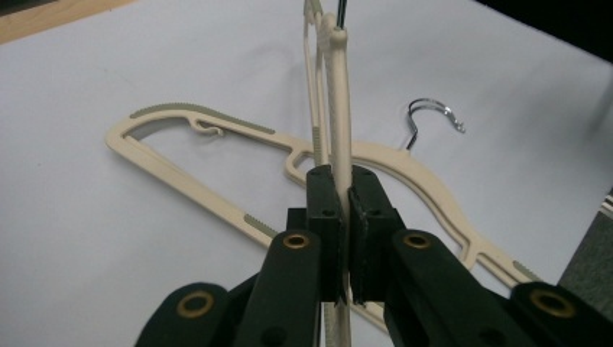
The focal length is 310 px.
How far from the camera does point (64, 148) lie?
0.253 metres

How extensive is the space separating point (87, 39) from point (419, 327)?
0.408 meters

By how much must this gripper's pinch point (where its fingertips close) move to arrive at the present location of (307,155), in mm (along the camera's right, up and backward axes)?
(-9, 23, -151)

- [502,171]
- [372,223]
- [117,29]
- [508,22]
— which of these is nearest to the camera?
[372,223]

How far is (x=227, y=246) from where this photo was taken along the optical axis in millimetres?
217

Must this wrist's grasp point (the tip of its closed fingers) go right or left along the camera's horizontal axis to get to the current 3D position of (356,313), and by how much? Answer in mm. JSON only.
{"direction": "right", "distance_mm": 22}

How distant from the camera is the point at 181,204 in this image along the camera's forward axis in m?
0.232

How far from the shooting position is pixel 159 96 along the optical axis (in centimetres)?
29.1

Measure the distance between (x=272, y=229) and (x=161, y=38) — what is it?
0.257 m

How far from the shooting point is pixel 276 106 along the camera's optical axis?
0.966 feet

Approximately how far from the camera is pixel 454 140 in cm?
28.5

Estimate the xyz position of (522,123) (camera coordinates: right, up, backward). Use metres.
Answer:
(0.210, 0.049, -0.303)

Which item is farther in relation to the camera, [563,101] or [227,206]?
[563,101]

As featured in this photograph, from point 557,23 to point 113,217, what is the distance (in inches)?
22.41

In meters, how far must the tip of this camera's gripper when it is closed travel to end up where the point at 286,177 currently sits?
0.141

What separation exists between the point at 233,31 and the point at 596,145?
1.266 feet

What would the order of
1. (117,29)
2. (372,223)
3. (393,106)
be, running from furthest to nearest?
(117,29), (393,106), (372,223)

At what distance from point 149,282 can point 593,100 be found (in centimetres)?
44.8

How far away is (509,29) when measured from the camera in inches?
15.56

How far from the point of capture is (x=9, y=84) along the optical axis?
0.287m

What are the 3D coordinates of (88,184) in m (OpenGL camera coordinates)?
(-0.165, -0.008, -0.236)

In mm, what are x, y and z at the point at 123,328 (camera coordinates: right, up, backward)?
(-109, -92, -185)

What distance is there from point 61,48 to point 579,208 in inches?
19.82

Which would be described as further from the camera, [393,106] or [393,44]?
[393,44]

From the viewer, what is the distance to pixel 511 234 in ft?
0.774

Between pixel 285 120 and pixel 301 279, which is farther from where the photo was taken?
pixel 285 120

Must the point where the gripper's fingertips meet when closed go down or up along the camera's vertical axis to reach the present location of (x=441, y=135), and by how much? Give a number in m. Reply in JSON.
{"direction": "up", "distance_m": 0.043}
